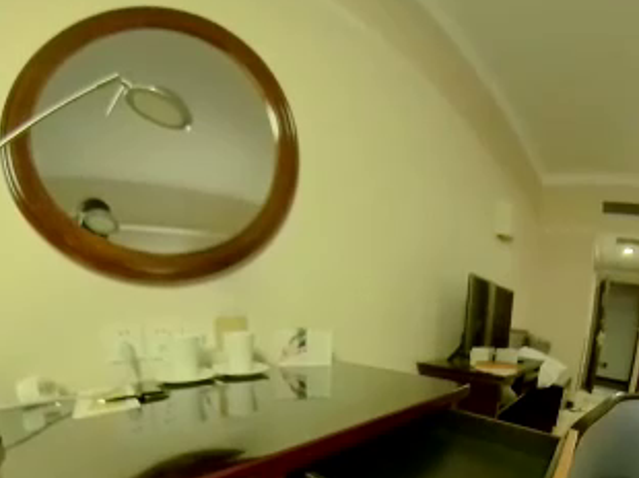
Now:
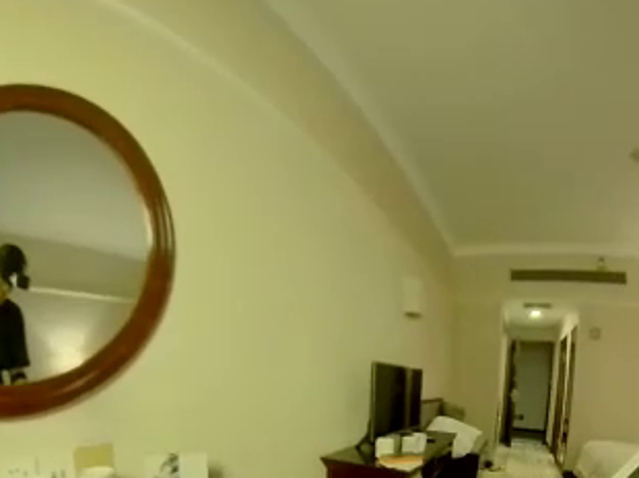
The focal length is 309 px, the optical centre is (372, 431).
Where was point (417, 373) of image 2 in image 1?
[508, 296]
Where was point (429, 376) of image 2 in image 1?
[518, 302]
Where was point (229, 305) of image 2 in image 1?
[345, 208]
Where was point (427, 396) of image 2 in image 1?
[515, 325]
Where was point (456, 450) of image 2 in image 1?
[541, 379]
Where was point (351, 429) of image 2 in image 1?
[444, 342]
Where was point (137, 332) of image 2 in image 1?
[268, 220]
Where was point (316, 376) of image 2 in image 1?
[416, 284]
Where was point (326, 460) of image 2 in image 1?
[422, 366]
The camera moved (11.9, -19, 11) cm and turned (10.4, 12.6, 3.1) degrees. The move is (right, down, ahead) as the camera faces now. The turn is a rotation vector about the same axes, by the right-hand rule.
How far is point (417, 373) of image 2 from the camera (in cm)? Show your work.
Match in image 1: (508, 296)
Lens distortion: too large to triangulate
Estimated depth ≈ 213.4 cm
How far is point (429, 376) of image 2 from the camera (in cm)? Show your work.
Match in image 1: (518, 302)
Lens distortion: too large to triangulate
Estimated depth ≈ 308.1 cm
